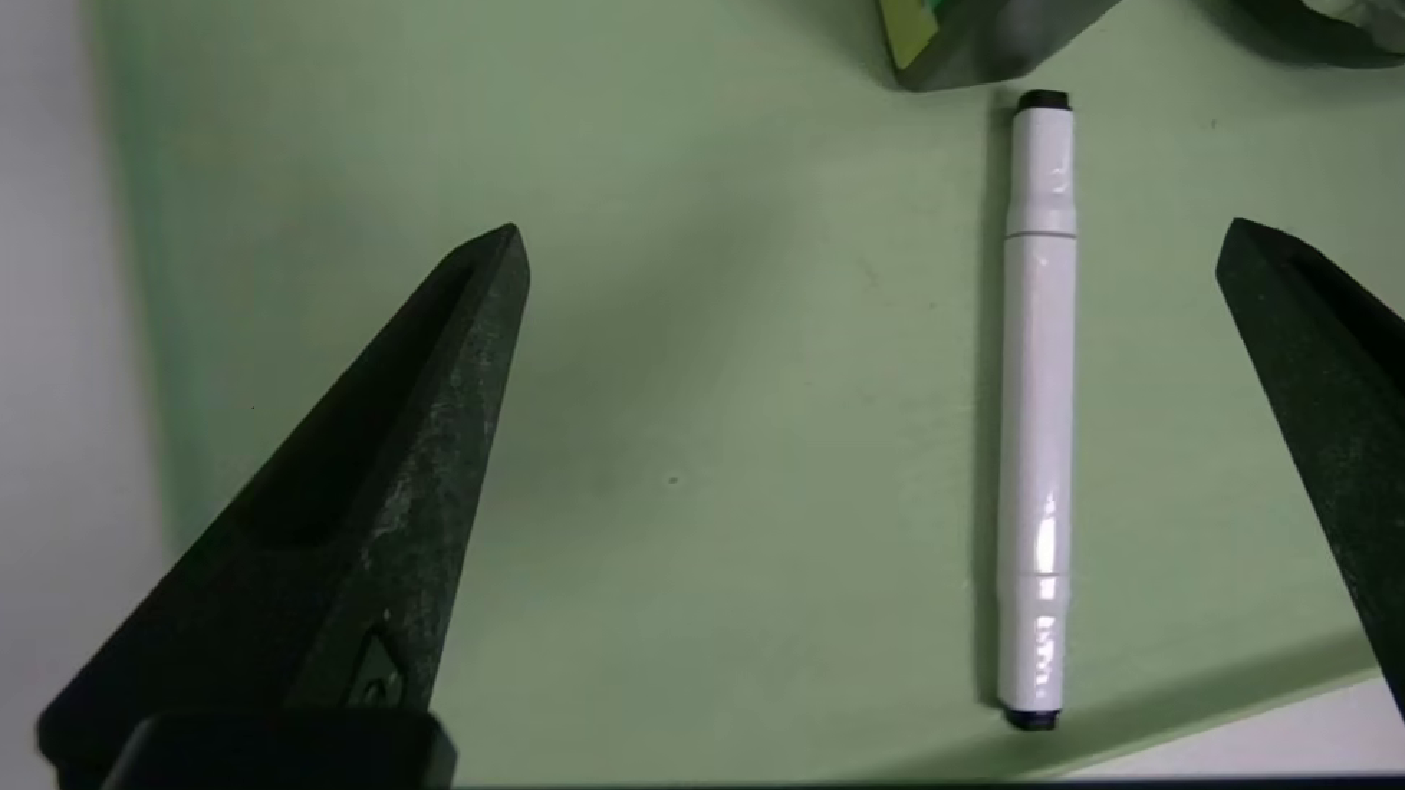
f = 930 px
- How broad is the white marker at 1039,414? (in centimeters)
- 1.7 centimeters
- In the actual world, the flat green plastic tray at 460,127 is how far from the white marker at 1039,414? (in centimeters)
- 15.2 centimeters
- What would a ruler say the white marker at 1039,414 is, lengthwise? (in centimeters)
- 15.0 centimeters
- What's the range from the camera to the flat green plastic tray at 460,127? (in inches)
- 8.6 inches
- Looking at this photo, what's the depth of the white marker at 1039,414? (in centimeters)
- 21.8 centimeters
